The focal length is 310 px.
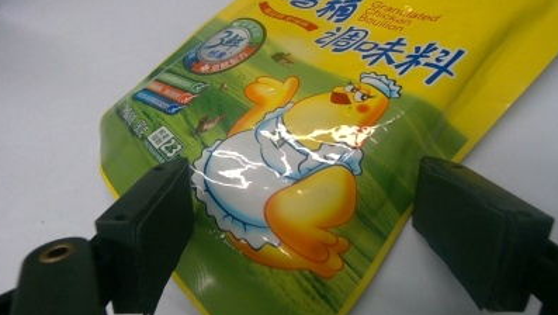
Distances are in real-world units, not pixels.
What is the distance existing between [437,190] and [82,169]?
0.160m

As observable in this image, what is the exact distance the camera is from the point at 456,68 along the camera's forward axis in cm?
10.4

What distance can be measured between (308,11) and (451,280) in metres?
0.127

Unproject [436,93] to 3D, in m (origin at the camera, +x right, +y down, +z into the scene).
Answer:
(0.052, -0.021, 0.101)

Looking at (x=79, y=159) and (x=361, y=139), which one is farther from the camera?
(x=79, y=159)

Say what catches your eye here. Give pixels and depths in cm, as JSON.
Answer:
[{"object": "chicken bouillon pouch", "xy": [295, 146], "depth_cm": 10.1}]

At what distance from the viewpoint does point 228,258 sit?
3.62 inches

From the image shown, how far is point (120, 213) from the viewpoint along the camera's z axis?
2.49 inches

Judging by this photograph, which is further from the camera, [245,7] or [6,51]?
[6,51]

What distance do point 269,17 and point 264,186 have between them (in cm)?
9.6

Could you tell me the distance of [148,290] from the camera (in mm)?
64

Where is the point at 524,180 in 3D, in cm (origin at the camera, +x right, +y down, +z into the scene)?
(8.0, 0.8, 10.0)

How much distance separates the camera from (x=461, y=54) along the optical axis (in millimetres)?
106

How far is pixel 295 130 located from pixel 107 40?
0.185 meters

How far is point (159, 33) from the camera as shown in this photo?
0.201 meters

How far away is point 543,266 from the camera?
57mm

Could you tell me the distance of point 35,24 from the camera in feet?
0.847

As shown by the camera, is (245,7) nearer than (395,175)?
No
